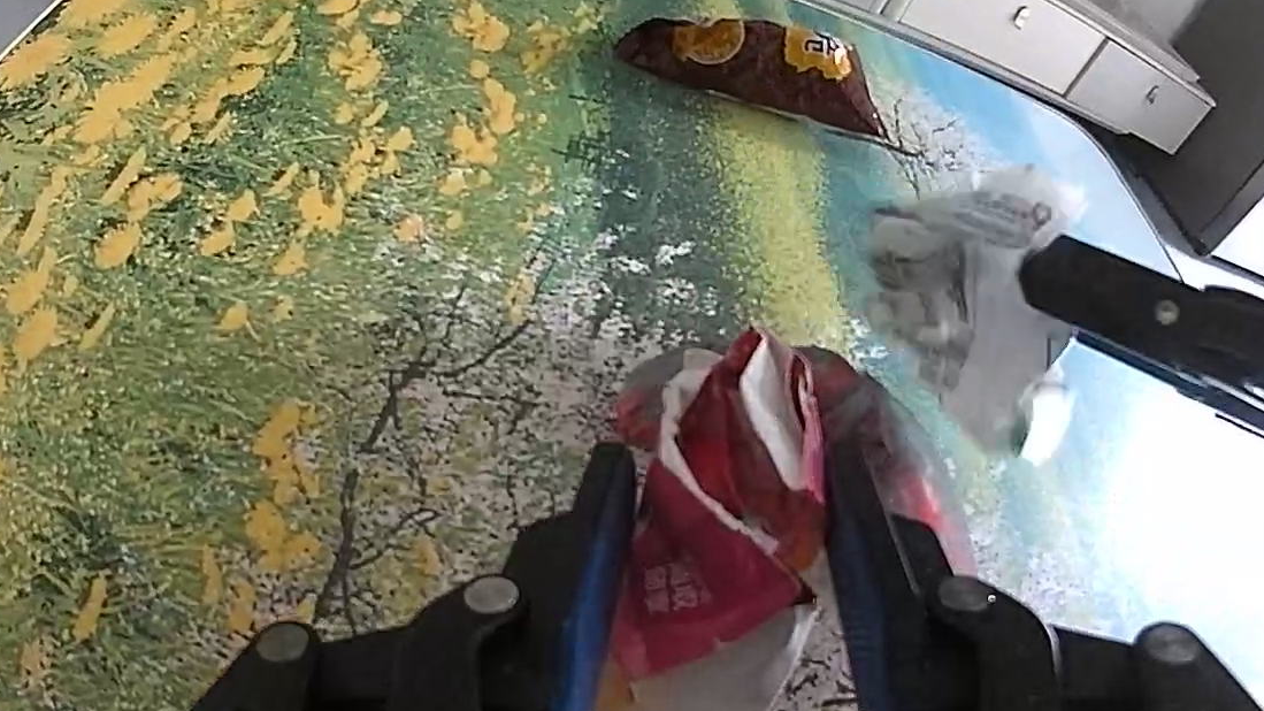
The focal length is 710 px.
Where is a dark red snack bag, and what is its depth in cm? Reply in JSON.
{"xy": [793, 69], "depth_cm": 26.6}
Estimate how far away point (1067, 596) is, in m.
0.18
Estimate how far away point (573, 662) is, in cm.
6.9
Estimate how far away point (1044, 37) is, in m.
1.54
